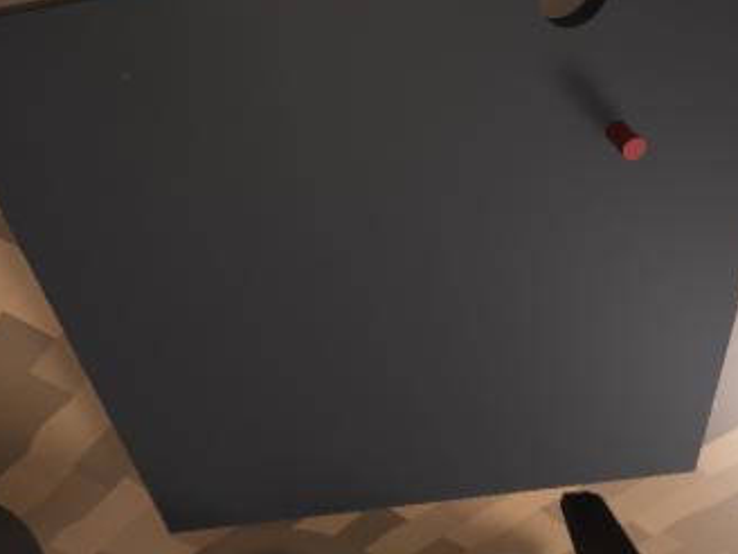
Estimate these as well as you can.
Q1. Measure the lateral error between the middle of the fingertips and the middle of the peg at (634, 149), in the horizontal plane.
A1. 8.6 centimeters

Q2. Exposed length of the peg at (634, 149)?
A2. 0.9 centimeters

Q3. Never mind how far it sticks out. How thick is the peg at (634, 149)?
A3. 0.4 centimeters

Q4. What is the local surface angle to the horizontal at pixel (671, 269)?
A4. 0°

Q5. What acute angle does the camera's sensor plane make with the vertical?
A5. 56°

